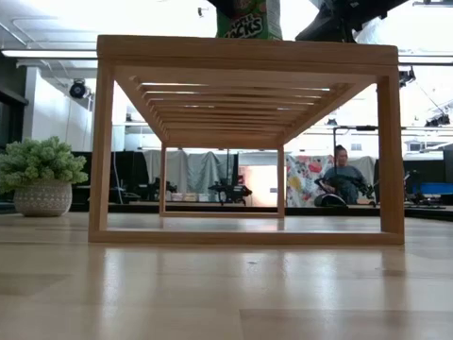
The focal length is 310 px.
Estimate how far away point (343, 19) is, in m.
0.533
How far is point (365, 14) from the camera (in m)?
0.505
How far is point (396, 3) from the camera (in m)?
0.499
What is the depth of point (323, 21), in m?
0.519
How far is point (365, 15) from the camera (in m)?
0.507
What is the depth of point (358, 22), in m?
0.514
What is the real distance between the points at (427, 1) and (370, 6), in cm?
9.1
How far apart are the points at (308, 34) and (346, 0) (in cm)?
7.5
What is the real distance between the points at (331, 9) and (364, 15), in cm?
5.5
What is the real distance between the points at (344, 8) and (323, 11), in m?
0.040
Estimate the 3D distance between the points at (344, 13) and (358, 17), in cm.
2.3
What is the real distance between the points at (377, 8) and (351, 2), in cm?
4.4
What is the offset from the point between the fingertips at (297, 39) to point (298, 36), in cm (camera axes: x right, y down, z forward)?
0.0, -0.3, -0.6
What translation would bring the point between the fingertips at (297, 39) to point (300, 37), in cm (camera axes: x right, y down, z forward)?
0.2, 0.1, -1.0
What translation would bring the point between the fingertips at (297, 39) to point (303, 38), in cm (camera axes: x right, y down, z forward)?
0.8, 0.2, -0.9
